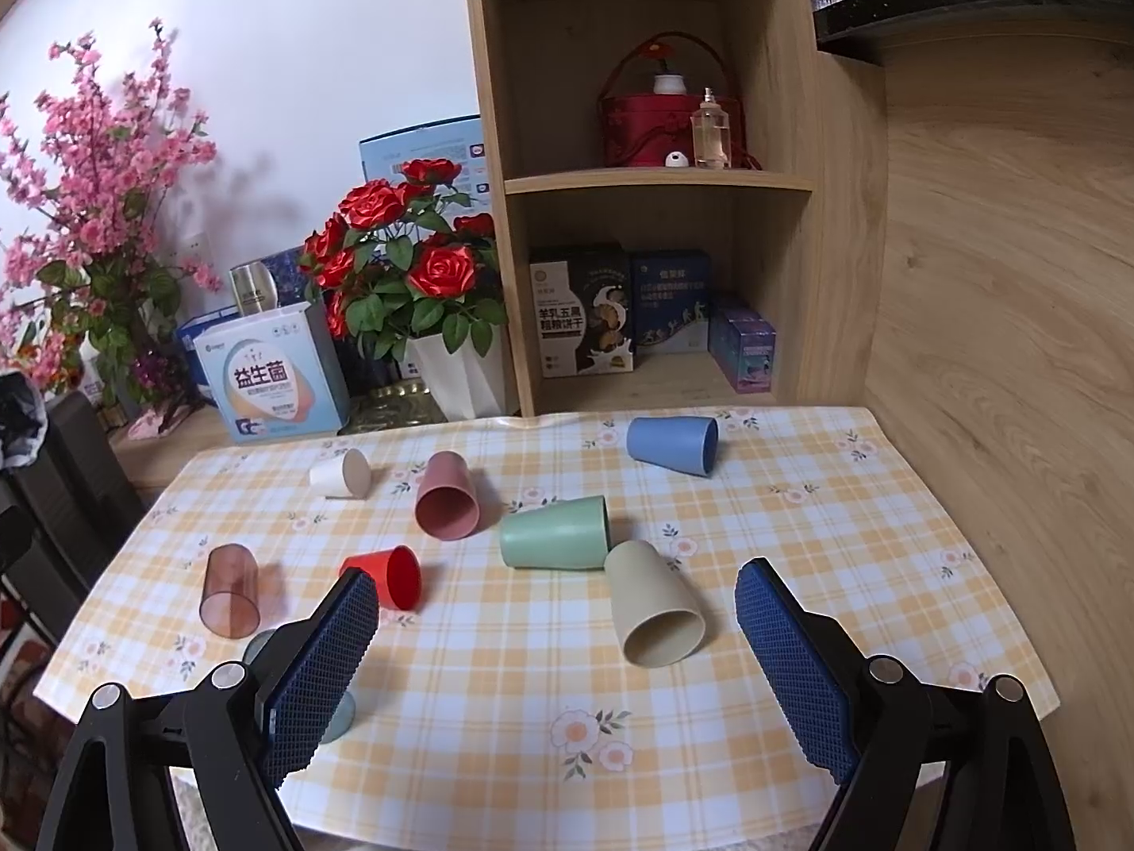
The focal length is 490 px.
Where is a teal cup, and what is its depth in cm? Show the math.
Position in the image: (567, 534)
Endpoints: (500, 544), (608, 531)
Span in pixels = √((608 − 500)² + (544 − 531)²) = 109 px
True span ≈ 10.7 cm
Distance = focal length × true span / span in pixels = 490 × 10.7 / 109 = 48.1 cm
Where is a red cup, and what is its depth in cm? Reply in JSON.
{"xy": [394, 570], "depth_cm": 45.0}
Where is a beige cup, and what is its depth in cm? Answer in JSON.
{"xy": [668, 638], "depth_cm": 39.6}
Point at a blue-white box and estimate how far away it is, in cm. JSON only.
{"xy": [271, 366], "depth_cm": 77.2}
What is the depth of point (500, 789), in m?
0.301
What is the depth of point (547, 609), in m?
0.451
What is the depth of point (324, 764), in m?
0.315
